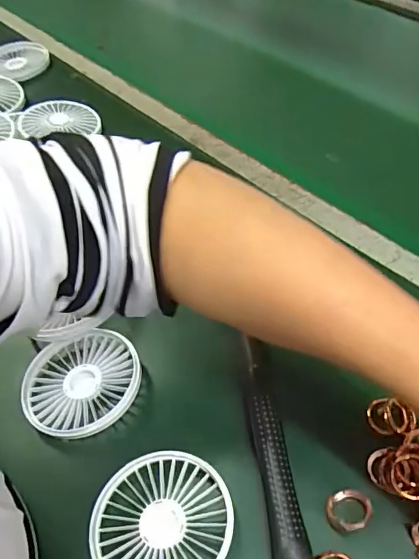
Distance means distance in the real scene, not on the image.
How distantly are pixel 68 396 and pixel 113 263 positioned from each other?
0.159 m

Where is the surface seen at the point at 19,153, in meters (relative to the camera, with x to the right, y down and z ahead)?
(-0.081, -0.051, 0.229)

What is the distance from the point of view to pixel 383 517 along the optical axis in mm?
281

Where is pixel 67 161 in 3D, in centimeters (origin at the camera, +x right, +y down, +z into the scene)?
(-6.4, -5.1, 23.9)

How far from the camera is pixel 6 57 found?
27.26 inches

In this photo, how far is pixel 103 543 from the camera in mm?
287

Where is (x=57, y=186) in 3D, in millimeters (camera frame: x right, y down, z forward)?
(-66, -38, 230)

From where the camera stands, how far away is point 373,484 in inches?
11.56

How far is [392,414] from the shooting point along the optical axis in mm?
314

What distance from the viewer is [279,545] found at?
0.873 feet

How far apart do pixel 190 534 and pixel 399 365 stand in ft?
0.581

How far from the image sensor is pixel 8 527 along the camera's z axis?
0.249m

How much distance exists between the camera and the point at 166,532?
28.5 centimetres

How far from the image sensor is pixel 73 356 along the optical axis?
0.394m
